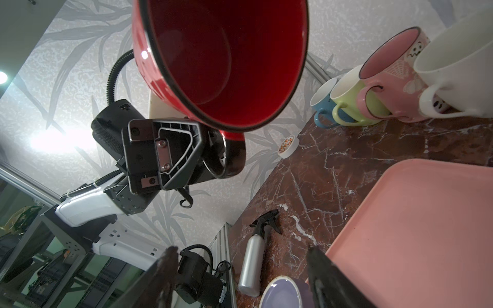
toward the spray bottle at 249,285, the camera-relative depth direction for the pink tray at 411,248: farther
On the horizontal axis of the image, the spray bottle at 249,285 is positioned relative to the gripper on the right.
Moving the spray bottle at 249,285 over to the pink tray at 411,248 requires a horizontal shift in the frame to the right.
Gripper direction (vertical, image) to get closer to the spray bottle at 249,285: down.
